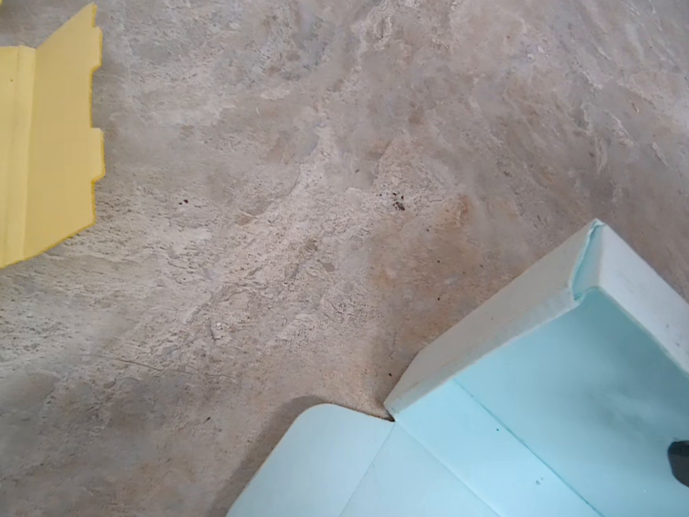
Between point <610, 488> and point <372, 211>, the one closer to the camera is point <610, 488>.
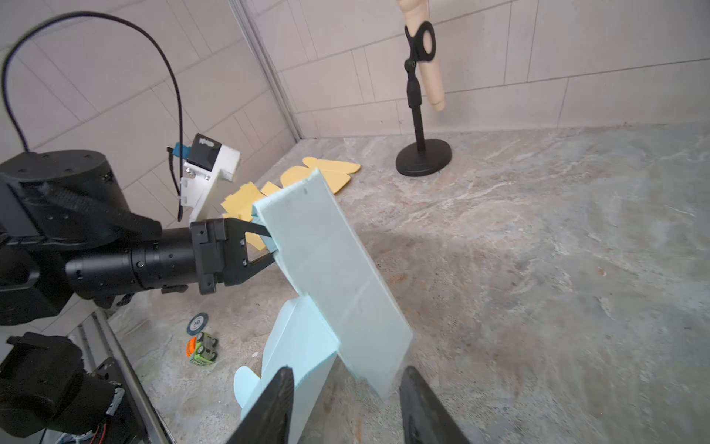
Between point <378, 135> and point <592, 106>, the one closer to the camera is point <592, 106>.
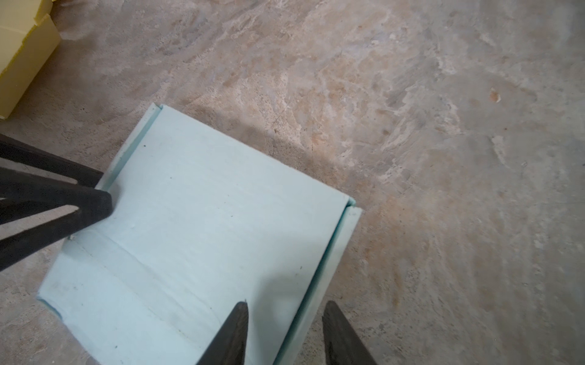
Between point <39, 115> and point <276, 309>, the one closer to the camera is point <276, 309>.
